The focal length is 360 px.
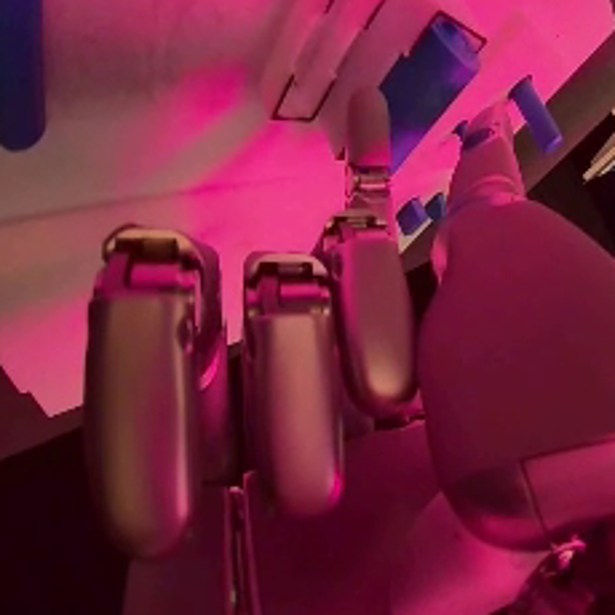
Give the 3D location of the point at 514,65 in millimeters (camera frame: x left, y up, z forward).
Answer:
(-121, 116, 169)

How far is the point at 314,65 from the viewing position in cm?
10.7

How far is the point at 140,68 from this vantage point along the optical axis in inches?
3.72

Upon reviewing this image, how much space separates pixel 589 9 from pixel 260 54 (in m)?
0.213

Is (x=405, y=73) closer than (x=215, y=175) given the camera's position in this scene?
Yes

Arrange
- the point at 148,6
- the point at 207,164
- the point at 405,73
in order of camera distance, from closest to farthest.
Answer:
1. the point at 148,6
2. the point at 405,73
3. the point at 207,164

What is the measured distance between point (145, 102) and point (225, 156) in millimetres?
43

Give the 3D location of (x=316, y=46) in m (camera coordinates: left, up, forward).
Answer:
(0.000, 0.064, 0.101)

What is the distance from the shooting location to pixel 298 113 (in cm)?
12.3

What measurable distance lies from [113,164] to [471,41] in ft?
0.452

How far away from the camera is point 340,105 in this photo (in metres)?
0.125

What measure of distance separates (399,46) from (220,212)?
10.6 cm

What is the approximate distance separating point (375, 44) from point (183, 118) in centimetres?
7.0

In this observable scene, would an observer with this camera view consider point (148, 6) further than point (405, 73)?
No

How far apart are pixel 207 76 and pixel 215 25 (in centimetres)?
1.6

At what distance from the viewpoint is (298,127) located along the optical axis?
0.147 meters

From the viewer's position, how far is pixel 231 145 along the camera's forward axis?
14.0cm

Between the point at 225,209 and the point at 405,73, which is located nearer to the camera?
the point at 405,73

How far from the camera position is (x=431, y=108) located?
0.381 ft

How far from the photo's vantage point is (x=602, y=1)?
14.1 cm

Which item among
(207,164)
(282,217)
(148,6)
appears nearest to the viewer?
(148,6)

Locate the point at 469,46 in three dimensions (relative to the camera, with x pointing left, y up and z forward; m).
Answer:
(-0.056, 0.076, 0.106)

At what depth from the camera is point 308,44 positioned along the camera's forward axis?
0.324ft
